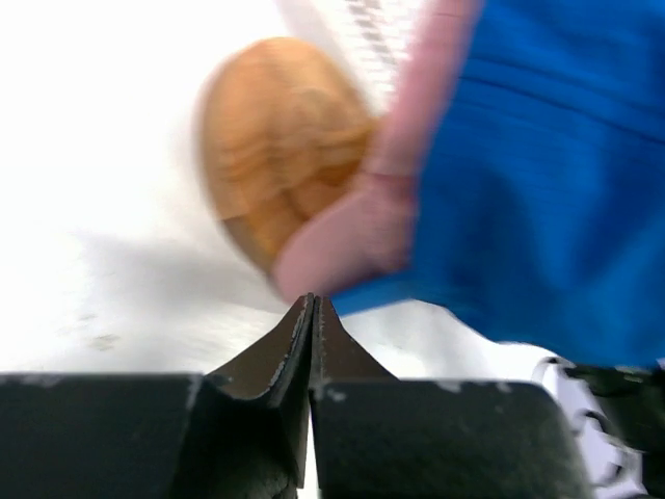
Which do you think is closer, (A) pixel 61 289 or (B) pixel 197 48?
(A) pixel 61 289

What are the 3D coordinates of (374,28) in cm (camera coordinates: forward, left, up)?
(34.2, -3.7, 19.0)

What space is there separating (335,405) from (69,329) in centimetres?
16.1

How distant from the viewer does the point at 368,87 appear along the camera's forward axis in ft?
1.113

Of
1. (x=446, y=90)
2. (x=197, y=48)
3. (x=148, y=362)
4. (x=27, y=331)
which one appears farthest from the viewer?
(x=197, y=48)

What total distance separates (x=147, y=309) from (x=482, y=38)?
16.3cm

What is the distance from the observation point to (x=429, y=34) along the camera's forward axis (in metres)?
0.111

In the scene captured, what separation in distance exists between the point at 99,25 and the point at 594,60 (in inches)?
7.51

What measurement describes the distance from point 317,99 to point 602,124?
17.6cm

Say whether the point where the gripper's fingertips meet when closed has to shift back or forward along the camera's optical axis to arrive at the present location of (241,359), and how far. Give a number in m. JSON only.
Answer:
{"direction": "back", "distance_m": 0.062}

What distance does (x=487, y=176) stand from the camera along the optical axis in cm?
11.3

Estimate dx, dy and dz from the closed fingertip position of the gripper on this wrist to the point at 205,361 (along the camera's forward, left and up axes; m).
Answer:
(0.051, 0.057, -0.035)

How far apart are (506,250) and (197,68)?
0.598 ft

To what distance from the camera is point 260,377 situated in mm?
74

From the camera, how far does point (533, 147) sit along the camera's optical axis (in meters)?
0.107

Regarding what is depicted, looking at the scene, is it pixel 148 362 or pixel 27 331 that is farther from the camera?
pixel 148 362

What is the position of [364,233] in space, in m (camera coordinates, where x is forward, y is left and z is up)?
(0.163, -0.013, 0.008)

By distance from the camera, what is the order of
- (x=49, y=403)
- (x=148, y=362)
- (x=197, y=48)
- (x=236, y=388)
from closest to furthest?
(x=49, y=403) < (x=236, y=388) < (x=148, y=362) < (x=197, y=48)

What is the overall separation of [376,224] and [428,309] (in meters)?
0.262

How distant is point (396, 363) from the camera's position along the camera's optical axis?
0.337 metres

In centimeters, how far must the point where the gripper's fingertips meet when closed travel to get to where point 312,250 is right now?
4.6

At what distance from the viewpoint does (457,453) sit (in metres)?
0.030

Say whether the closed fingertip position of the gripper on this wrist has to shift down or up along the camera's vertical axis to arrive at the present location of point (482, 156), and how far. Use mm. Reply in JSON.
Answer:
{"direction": "up", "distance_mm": 44}

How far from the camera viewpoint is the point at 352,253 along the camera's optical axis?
17.4cm

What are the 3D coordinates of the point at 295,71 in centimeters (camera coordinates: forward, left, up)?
(23.9, 2.0, 10.7)

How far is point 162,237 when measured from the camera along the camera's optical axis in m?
0.190

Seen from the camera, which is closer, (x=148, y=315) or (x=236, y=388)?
(x=236, y=388)
